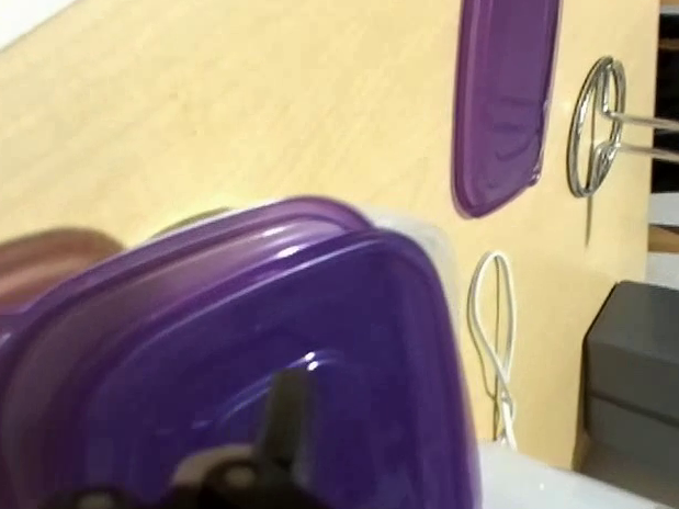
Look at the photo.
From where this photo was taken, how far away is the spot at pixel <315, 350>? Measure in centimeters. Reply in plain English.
The spot at pixel <315, 350> appears at a camera distance of 28.9 centimeters.
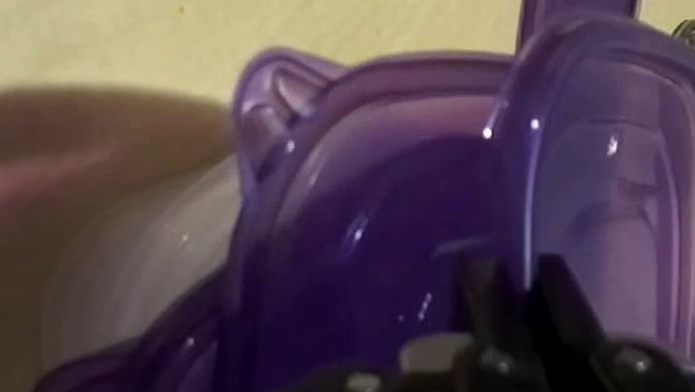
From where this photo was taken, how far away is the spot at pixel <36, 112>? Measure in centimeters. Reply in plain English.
The spot at pixel <36, 112> appears at a camera distance of 24.5 centimeters.
